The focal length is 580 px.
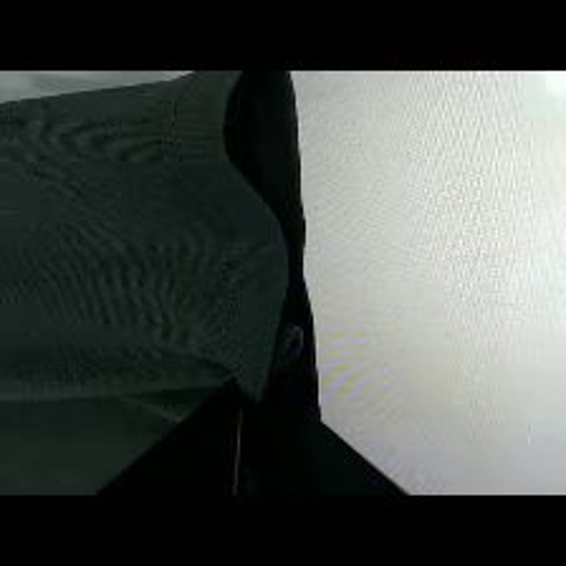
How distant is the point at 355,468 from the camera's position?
14.8 centimetres

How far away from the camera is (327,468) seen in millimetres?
149

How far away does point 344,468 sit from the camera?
0.148 metres
